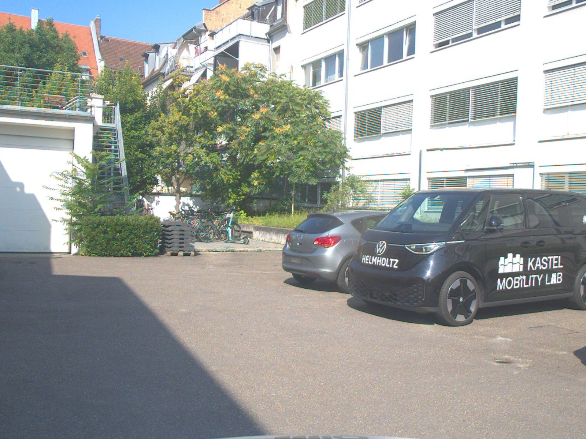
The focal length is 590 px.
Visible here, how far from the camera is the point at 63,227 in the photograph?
18211 mm

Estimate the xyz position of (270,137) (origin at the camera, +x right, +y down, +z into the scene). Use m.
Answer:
(-0.95, -3.33, 25.04)

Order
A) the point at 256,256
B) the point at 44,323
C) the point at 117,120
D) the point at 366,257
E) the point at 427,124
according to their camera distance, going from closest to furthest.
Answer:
the point at 44,323 → the point at 366,257 → the point at 256,256 → the point at 427,124 → the point at 117,120

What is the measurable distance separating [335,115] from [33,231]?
1600cm

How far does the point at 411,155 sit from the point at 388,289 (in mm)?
16338

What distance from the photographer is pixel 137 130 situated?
29.2 m

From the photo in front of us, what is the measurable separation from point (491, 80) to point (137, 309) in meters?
16.4

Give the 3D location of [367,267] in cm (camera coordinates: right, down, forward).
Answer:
(108, 67, 863)

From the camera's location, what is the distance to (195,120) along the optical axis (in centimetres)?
2723

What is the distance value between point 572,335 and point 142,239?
11.7 metres

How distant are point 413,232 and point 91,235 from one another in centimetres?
1034

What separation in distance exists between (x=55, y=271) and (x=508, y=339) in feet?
29.4

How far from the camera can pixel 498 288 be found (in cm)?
859

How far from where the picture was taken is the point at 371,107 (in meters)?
26.7

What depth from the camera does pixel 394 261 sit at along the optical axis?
8.34 meters

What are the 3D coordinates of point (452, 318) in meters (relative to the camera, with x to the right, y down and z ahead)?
(2.16, 1.27, 8.01)

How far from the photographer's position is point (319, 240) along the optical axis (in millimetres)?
10916

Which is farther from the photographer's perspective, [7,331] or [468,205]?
[468,205]

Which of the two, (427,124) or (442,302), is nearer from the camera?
(442,302)

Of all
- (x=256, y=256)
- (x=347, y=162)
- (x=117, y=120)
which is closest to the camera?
(x=256, y=256)

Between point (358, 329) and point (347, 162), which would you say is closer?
point (358, 329)

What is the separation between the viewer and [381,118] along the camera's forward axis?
2602 centimetres

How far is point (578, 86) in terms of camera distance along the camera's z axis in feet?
58.1
